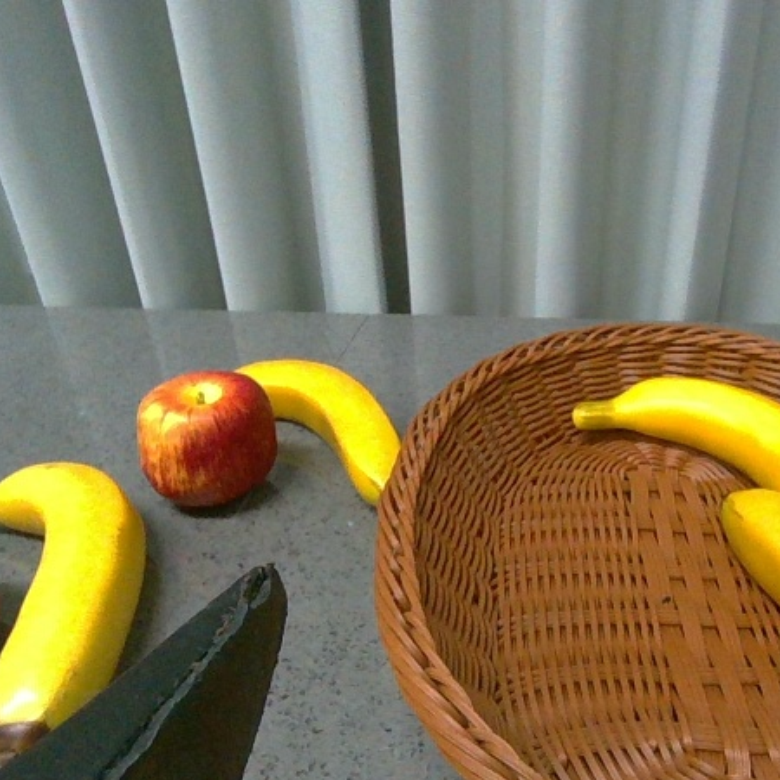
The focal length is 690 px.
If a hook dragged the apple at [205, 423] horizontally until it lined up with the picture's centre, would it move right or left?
Right

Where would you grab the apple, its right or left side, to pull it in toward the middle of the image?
Right

